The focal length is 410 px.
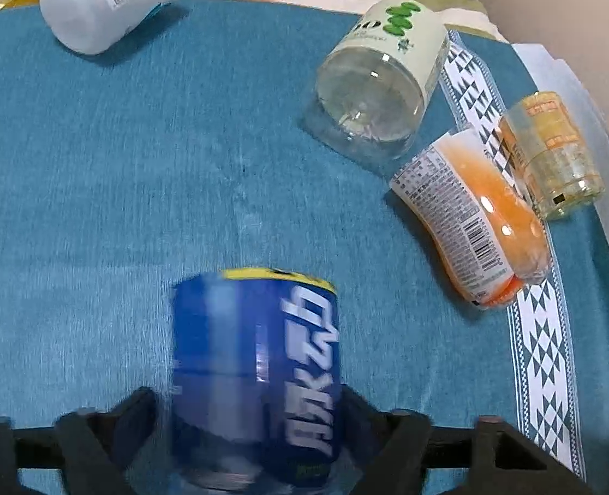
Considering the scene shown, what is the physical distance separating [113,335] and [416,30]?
0.226 m

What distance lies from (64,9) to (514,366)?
33.4cm

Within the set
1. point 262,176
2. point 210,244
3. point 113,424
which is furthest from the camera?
point 262,176

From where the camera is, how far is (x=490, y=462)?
7.2cm

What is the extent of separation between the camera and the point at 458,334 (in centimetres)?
21.2

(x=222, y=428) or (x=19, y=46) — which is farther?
(x=19, y=46)

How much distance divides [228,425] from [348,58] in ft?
0.589

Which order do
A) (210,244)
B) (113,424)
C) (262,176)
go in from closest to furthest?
(113,424), (210,244), (262,176)

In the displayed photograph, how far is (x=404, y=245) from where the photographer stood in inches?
8.69

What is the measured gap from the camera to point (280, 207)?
8.11 inches

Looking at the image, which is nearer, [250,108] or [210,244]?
[210,244]

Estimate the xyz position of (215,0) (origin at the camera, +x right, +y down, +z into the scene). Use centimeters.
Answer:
(-5.7, -18.4, 25.6)

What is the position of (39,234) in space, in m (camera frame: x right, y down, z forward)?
(-0.125, -0.010, 0.165)

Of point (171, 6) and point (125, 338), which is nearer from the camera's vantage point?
point (125, 338)

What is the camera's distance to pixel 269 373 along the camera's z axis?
0.353 feet

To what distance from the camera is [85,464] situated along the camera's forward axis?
0.210 feet

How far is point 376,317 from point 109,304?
5.05 inches

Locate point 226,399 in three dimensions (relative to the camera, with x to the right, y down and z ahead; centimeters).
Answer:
(-2.1, 4.1, 10.4)

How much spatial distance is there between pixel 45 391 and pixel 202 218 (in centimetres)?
11.0

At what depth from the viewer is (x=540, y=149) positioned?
0.799 feet

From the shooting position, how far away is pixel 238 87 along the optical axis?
0.747ft

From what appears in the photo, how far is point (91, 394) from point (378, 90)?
0.201 meters

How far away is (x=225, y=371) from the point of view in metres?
0.107
